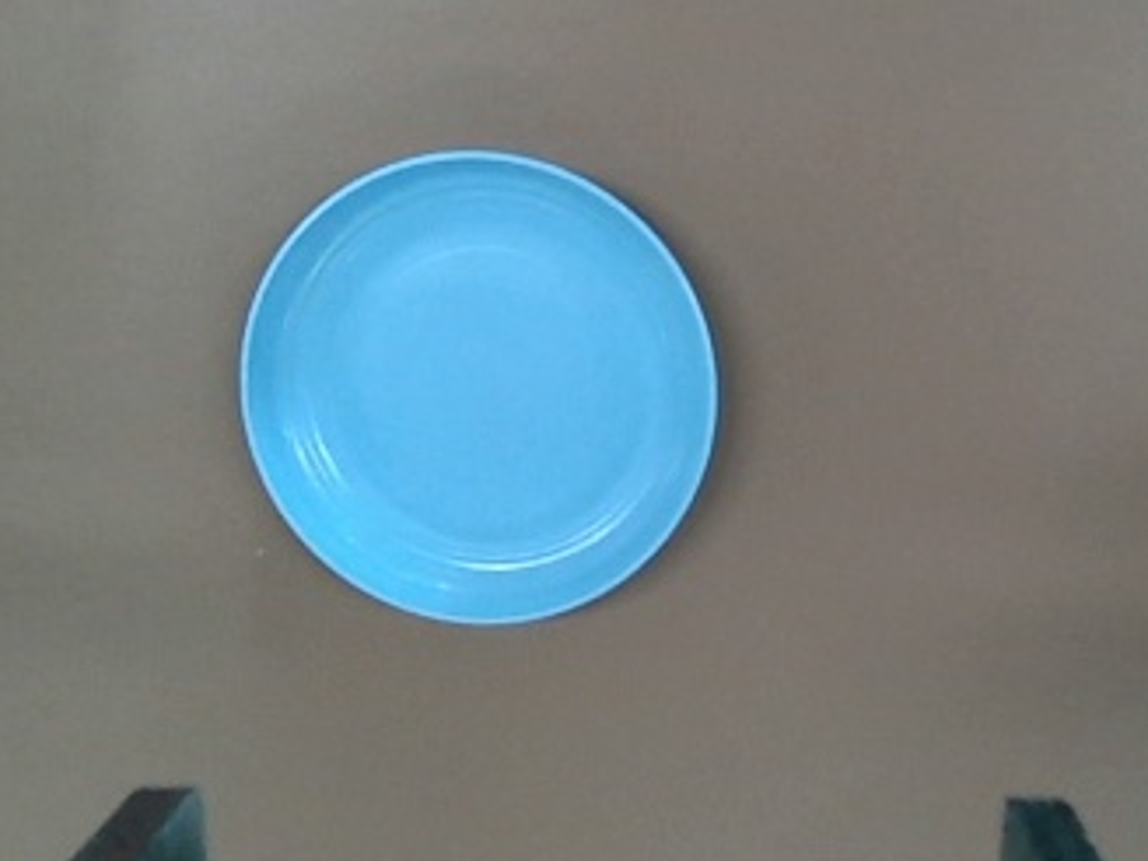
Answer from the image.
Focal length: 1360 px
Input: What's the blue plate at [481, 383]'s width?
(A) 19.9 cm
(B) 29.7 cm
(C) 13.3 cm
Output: (A)
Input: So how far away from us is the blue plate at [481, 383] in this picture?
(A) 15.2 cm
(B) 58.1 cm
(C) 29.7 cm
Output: (B)
